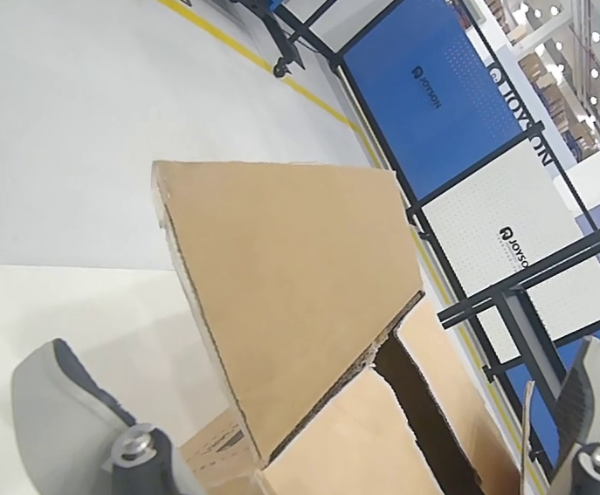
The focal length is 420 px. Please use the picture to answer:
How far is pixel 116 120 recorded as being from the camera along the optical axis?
1490 mm

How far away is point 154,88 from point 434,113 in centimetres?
228.7

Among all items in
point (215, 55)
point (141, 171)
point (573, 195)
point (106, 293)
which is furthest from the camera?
point (573, 195)

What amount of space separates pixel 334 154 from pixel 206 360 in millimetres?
2600

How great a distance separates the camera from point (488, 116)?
3084mm

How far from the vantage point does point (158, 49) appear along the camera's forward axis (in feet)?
6.314

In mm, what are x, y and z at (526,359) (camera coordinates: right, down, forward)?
(502, 242, 843)

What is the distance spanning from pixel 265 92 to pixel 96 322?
2.363 meters

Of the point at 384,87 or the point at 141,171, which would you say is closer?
the point at 141,171

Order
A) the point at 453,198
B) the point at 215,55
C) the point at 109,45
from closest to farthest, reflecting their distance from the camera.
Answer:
the point at 109,45 < the point at 215,55 < the point at 453,198

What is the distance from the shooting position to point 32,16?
147.5 centimetres

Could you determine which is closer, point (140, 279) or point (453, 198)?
point (140, 279)

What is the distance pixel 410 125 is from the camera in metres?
3.450

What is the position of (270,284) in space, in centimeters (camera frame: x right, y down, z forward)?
(-1.3, 1.6, 18.3)

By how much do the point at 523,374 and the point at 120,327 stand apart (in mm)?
3154

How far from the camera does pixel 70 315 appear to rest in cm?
31.7

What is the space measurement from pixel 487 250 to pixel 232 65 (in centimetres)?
204.3

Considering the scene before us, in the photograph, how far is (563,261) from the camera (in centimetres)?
79.9

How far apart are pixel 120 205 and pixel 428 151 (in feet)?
8.577

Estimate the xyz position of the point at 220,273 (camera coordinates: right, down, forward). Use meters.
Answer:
(-0.029, 0.010, 0.165)

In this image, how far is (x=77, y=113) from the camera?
1.384m

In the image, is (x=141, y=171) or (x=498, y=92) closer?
(x=141, y=171)

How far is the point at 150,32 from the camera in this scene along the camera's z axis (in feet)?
6.380
